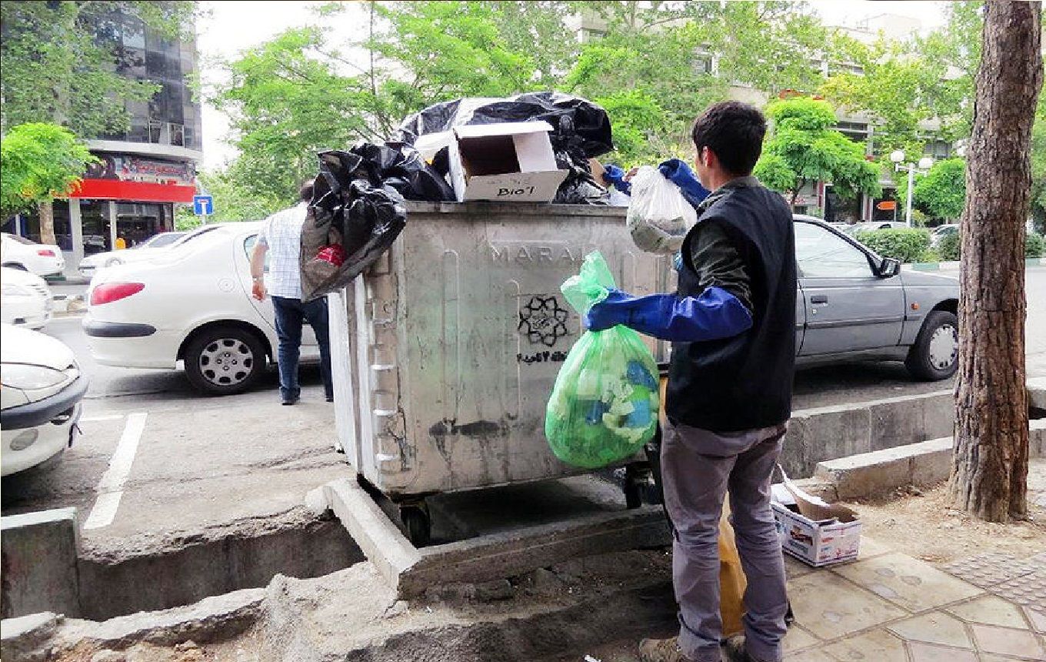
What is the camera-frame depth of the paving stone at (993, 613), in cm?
284.0
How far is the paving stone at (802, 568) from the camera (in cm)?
316.0
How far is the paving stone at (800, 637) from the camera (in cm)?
262.9
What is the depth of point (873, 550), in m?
3.381
